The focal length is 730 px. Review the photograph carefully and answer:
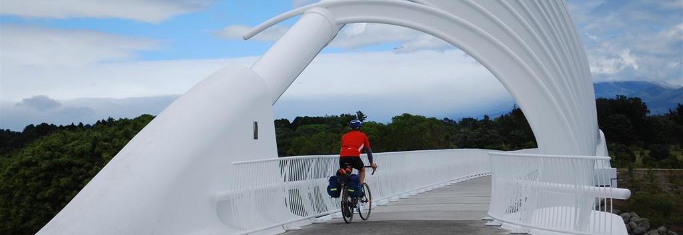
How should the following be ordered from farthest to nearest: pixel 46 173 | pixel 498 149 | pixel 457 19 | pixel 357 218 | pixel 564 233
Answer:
pixel 498 149 > pixel 46 173 > pixel 457 19 > pixel 357 218 > pixel 564 233

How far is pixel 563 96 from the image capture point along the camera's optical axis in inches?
761

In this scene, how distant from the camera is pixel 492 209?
1263 cm

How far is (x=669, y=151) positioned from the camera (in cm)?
6056

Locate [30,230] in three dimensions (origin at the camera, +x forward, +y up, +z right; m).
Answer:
(43.28, -6.74, -18.55)

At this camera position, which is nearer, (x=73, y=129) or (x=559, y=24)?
(x=559, y=24)

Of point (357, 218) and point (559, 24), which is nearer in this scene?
point (357, 218)

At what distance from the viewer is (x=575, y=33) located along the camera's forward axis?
24.6m

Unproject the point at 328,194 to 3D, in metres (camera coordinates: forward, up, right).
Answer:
(14.02, -1.49, -0.25)

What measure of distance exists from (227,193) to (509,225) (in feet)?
15.1

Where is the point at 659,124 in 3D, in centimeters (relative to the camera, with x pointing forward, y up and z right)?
(7175, -69, 3148)

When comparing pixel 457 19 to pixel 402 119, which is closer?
pixel 457 19

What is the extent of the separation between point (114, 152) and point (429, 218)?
113 ft

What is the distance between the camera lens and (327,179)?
14508 millimetres

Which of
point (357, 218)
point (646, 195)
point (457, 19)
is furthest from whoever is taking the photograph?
point (646, 195)

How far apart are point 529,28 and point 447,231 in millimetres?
9155

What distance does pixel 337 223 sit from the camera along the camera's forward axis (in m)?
13.0

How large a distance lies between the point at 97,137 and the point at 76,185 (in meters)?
3.44

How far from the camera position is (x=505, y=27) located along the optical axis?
18.6 m

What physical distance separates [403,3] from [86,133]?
36114 millimetres

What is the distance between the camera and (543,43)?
1969 centimetres

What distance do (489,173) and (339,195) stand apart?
24004mm

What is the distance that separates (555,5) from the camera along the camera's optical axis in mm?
21547
